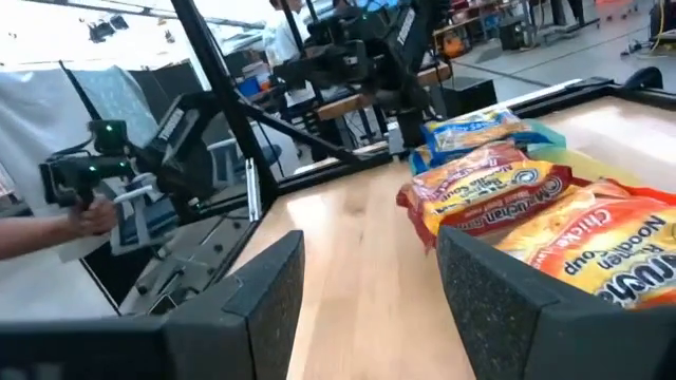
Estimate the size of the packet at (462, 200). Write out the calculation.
Actual span ~ 12.7 cm
Edge pixels: (413, 223), (548, 162)
Apparent span = sqrt((548 - 413)**2 + (223 - 162)**2) = 148 px
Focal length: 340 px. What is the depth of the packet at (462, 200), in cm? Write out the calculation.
Distance = focal length * actual span / apparent span = 340 * 12.7 / 148 = 29.2 cm
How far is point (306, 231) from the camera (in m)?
0.582
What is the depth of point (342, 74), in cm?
54.3
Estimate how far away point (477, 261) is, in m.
0.081
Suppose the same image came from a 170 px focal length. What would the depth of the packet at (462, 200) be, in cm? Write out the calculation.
Distance = focal length * actual span / apparent span = 170 * 12.7 / 148 = 14.6 cm
